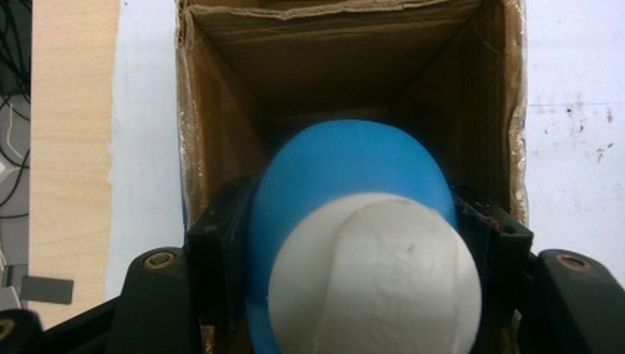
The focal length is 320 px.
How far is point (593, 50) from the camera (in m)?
0.25
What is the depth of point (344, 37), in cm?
11.6
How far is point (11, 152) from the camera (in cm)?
95.5
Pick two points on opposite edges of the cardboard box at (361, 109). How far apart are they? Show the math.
Physical size ≈ 10.0 cm
Opposite edges: (180, 110), (524, 109)
Apparent size = √((524 - 180)² + (110 - 109)²) = 344 px
